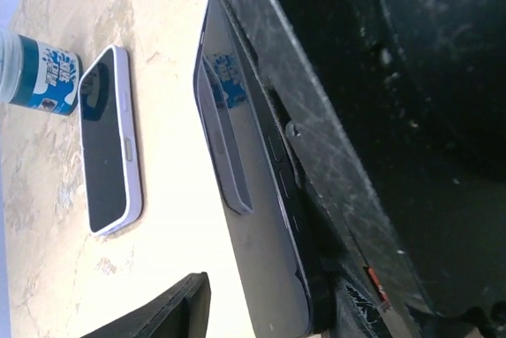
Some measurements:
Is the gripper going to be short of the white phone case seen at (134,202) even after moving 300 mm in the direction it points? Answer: no
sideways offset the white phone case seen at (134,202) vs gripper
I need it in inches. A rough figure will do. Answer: left by 4
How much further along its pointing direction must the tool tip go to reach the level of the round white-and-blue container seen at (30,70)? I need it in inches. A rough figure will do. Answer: 10
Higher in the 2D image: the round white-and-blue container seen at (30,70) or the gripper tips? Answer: the round white-and-blue container seen at (30,70)
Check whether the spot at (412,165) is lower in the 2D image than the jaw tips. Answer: no
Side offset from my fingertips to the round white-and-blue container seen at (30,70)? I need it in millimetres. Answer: left by 223
